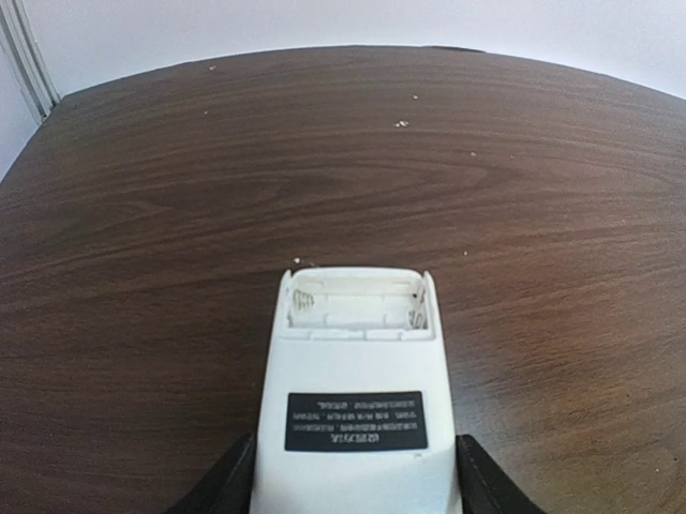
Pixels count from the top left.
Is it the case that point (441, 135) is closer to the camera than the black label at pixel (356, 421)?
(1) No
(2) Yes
1
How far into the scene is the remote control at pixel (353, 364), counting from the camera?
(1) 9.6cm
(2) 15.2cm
1
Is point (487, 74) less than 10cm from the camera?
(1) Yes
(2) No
2
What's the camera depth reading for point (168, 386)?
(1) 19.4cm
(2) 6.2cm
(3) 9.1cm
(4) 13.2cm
4
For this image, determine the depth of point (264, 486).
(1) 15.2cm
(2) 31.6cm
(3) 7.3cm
3
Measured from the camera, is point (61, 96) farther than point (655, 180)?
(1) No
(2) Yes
2
